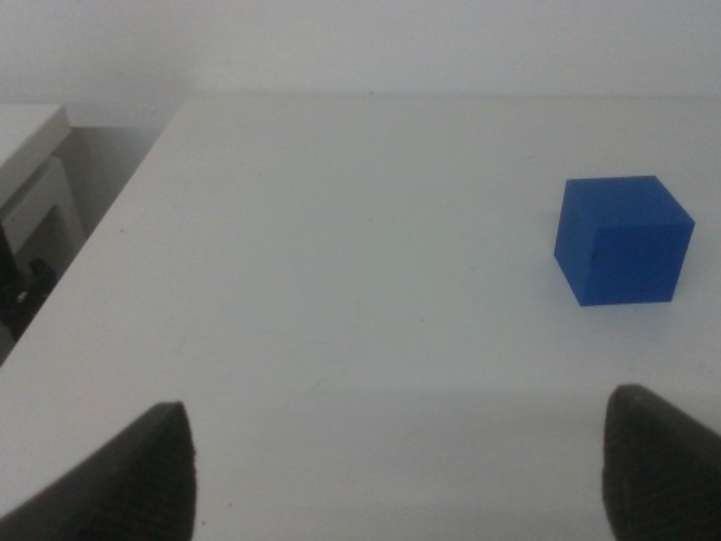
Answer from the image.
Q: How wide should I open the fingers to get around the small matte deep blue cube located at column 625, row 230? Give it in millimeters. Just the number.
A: 73
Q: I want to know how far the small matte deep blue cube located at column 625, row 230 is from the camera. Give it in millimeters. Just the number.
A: 337
